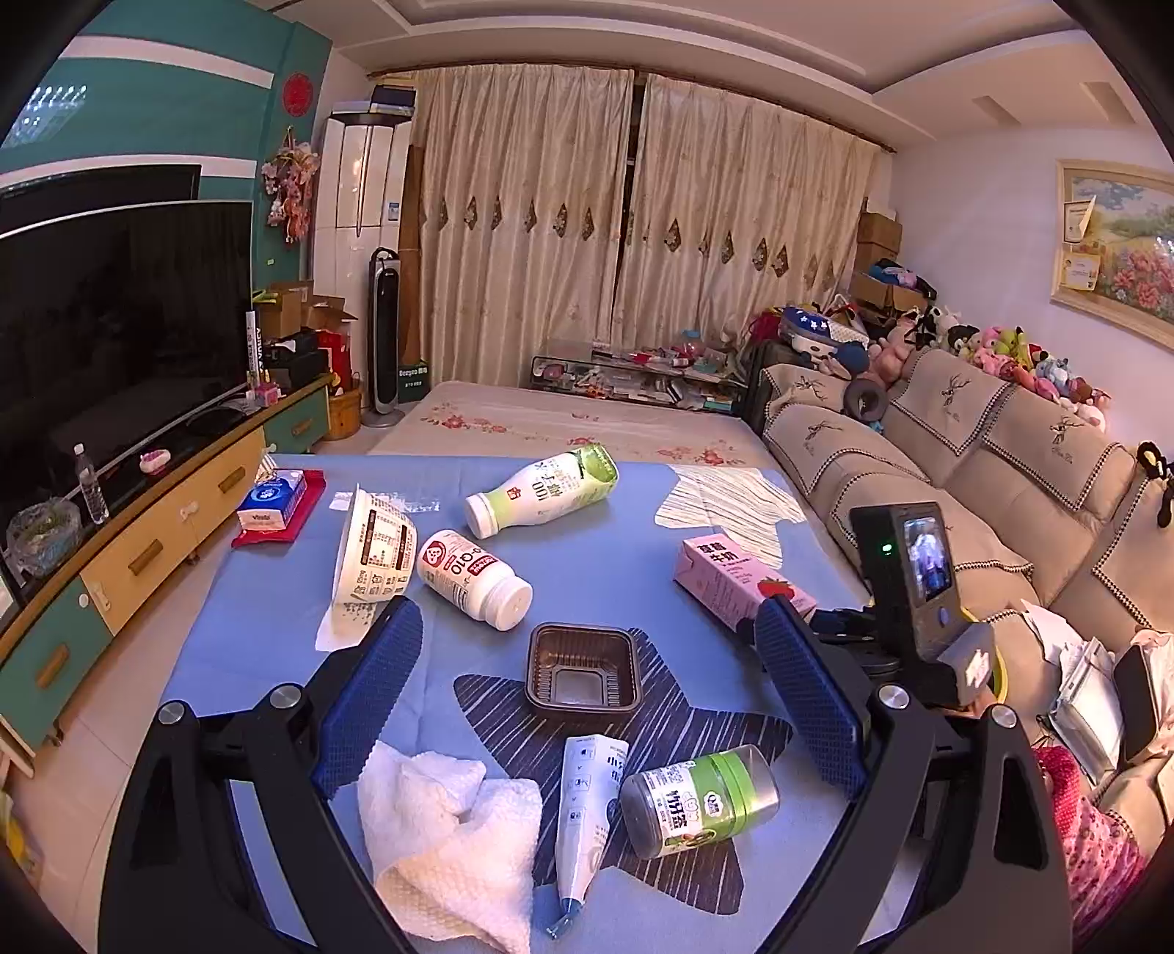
How wide is the green-white bottle at pixel (543, 487) from the gripper's point of view? Answer: 5.6 cm
Next, the distance between the white tissue at pixel (439, 829) and the green-lidded jar at pixel (700, 800). Answer: 12.0 cm
Which is the closer of the two, the green-lidded jar or the brown plastic tray? Answer: the green-lidded jar
What is the depth value of the sofa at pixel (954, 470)? Answer: 138.5 cm
what's the real distance the sofa to the brown plastic tray at pixel (582, 668) Answer: 188.3 cm
Tell me the distance between the white bottle at pixel (473, 577) and the tube at pixel (587, 800). Answer: 16.7 cm
